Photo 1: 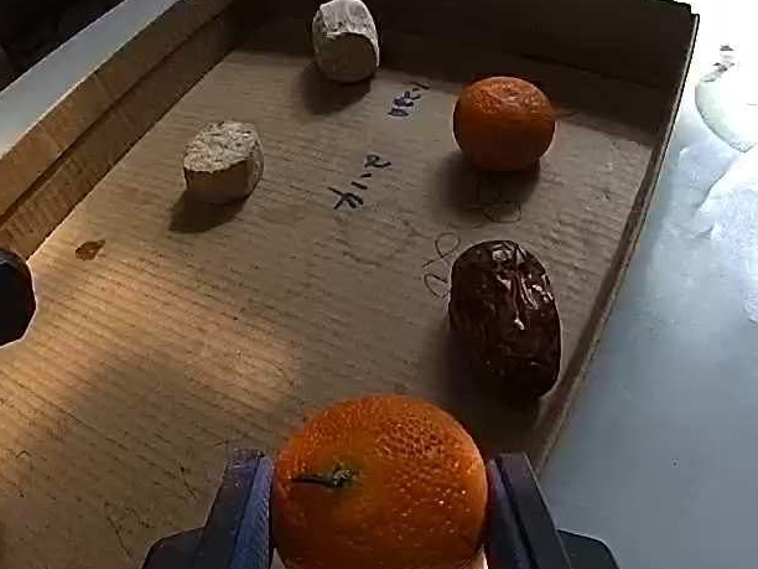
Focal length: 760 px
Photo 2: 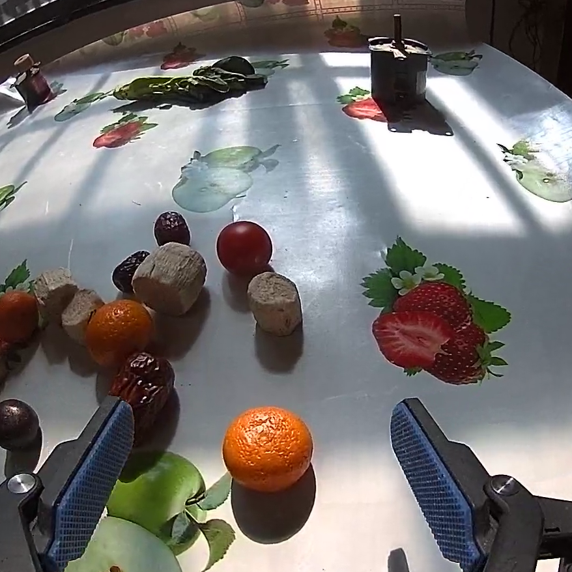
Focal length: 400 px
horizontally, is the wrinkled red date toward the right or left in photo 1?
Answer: Right.
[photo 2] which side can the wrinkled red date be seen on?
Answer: Left.
